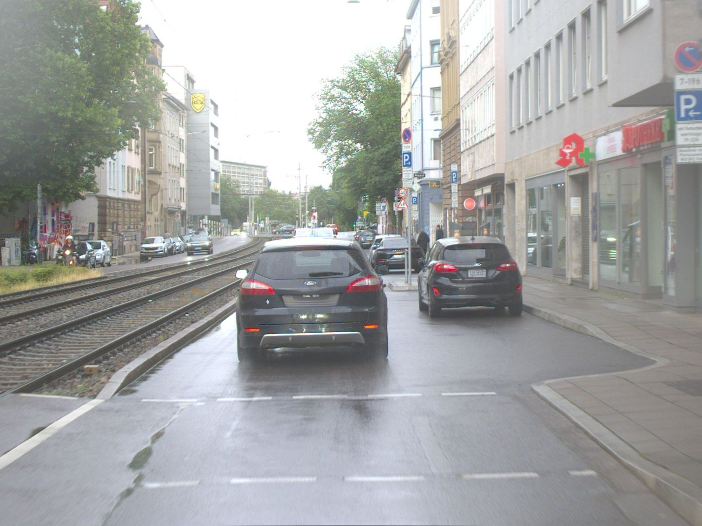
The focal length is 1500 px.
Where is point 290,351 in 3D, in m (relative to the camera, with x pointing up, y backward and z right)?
(-0.99, -16.88, -0.68)

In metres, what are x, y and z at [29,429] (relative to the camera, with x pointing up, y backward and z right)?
(-1.26, -11.37, -2.43)

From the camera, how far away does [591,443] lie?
34.9ft

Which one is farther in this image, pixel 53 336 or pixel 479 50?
pixel 479 50

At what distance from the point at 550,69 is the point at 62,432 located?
33848 mm

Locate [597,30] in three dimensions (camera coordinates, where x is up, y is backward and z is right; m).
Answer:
(5.38, -35.08, 5.76)

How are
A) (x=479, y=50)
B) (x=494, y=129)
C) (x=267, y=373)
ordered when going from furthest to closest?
(x=479, y=50) → (x=494, y=129) → (x=267, y=373)

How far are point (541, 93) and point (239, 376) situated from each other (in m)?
31.2

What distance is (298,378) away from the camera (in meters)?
16.6

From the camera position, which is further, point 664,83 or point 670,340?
point 664,83

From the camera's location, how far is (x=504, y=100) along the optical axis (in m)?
52.7

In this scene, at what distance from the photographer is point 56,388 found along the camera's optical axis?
15210 mm

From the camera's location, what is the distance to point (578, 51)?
3804cm

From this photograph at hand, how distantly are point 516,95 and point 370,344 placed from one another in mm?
35580

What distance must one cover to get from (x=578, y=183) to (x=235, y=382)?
2743cm

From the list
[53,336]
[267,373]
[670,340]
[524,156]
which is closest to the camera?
[267,373]

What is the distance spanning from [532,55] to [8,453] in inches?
1541

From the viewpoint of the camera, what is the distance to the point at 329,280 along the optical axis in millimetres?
16748

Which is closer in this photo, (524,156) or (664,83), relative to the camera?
(664,83)

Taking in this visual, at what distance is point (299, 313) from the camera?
16.9 metres

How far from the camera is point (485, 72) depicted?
195 ft

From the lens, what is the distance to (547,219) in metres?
46.1

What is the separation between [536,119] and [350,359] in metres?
31.3
